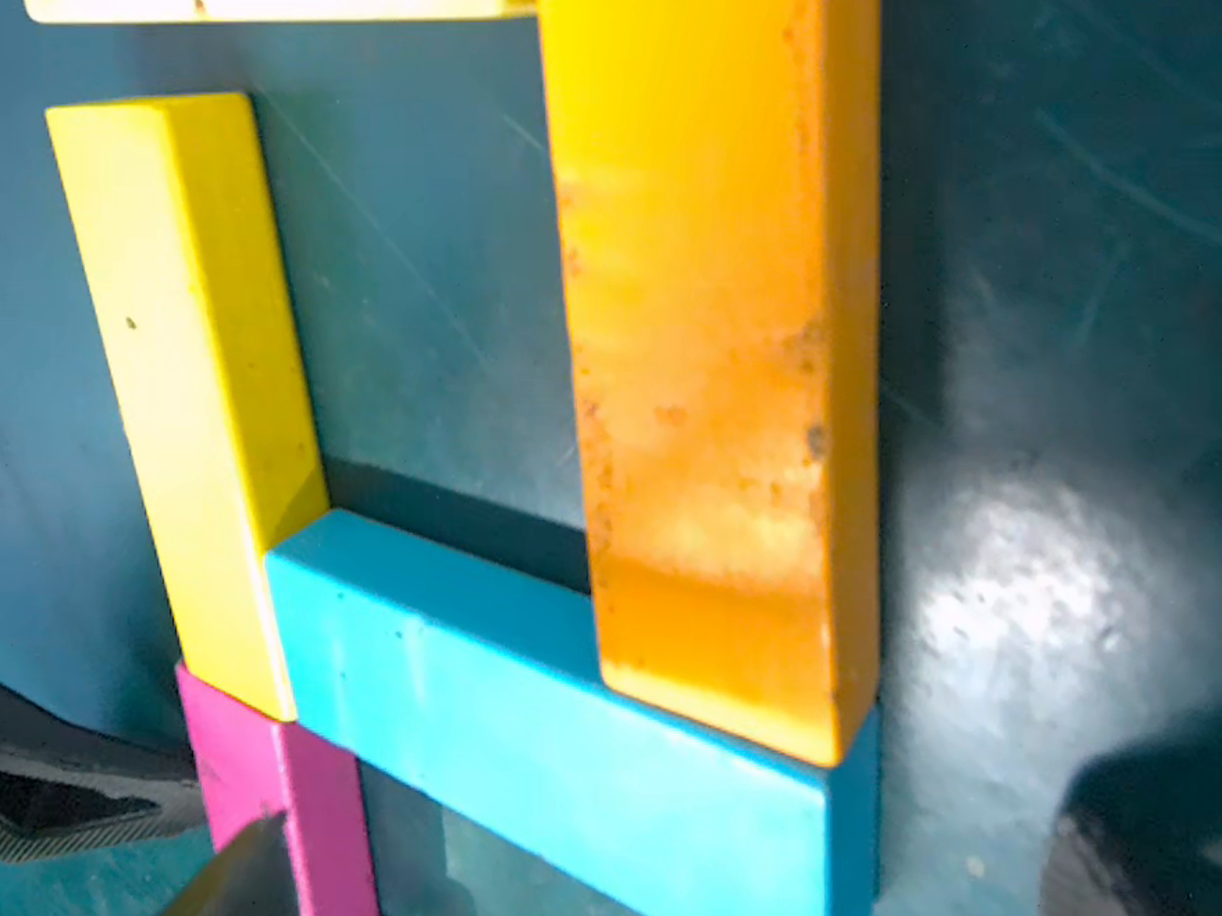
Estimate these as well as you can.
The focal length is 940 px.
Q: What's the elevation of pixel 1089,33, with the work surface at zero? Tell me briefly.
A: Its height is 0 mm.
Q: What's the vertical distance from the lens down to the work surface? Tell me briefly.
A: The camera is at 86 mm.
